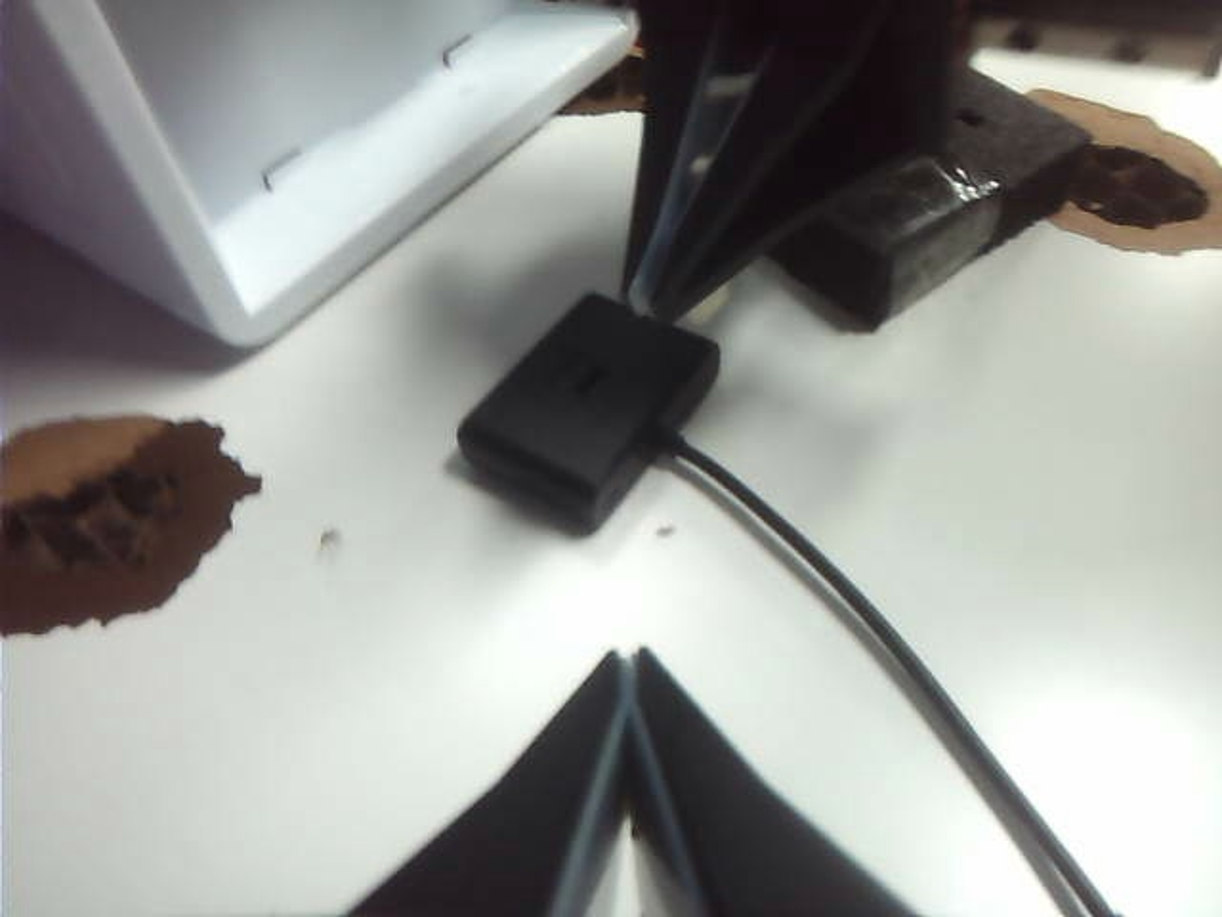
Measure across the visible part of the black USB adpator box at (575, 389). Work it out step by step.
Actual size ~ 5.2 cm
Edge pixels: (530, 352), (655, 455)
Apparent size = sqrt((655 - 530)**2 + (455 - 352)**2) = 162 px
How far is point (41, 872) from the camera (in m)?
0.215
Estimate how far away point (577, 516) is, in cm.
24.6
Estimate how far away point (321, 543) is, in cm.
26.3
